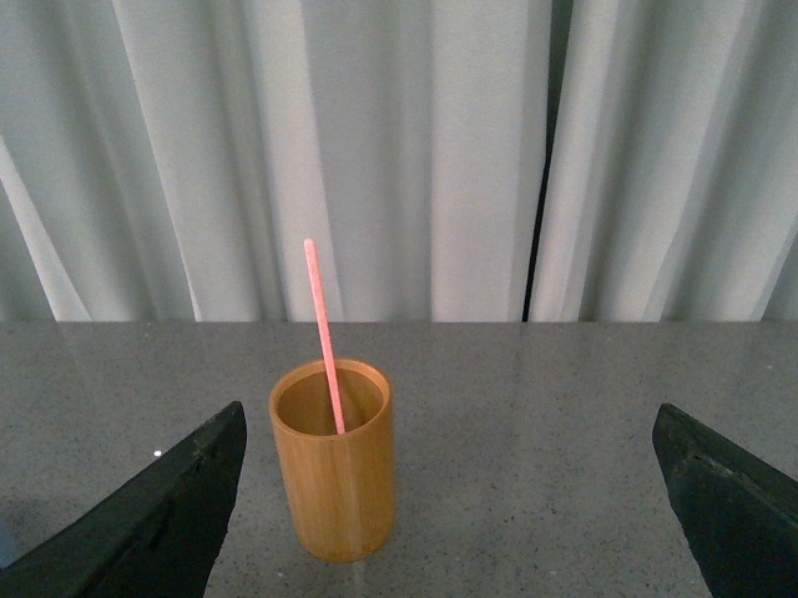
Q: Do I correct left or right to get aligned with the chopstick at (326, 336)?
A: Left, as far as I can tell.
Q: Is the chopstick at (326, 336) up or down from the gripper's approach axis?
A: You'd move down.
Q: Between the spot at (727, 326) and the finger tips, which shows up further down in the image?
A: In the image, the finger tips appear further down.
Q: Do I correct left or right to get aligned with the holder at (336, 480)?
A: Left, as far as I can tell.
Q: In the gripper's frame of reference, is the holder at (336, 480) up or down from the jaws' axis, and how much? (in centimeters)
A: It's 18.4cm down.
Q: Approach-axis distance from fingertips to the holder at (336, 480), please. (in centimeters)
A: Roughly 14.1cm.
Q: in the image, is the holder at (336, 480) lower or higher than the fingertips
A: In the image, the holder at (336, 480) appears lower than the fingertips.
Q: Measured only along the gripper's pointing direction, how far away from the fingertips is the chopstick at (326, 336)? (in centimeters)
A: About 22.0cm.
